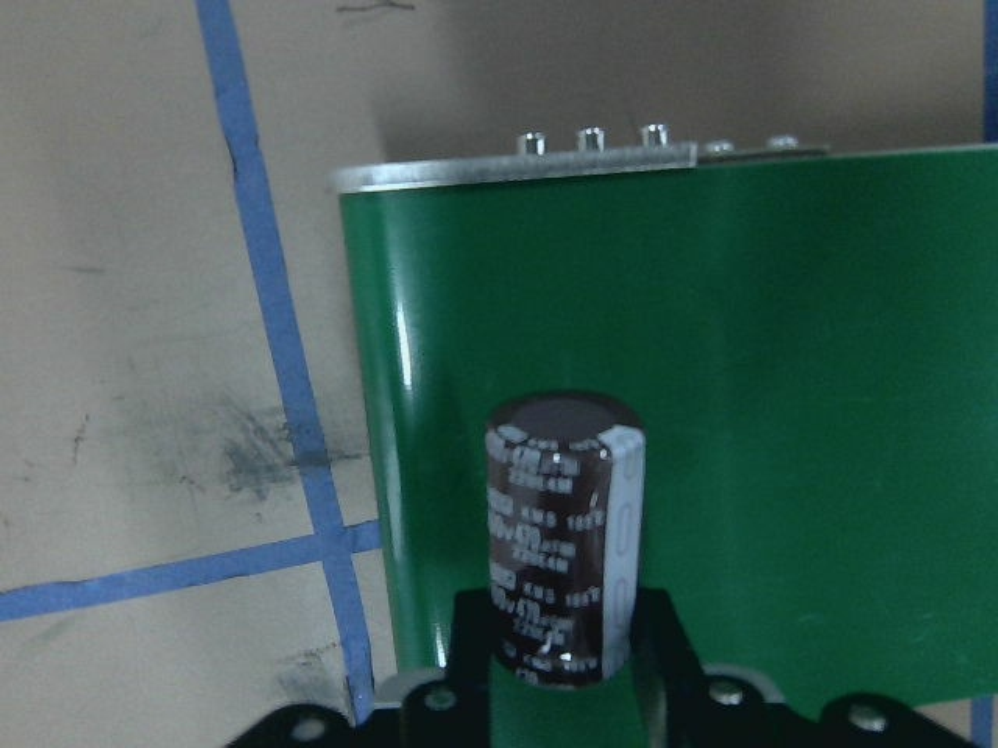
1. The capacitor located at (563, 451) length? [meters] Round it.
Roughly 0.06m.
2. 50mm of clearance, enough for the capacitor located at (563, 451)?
yes
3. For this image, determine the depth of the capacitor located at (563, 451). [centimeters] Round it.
Maybe 13cm.
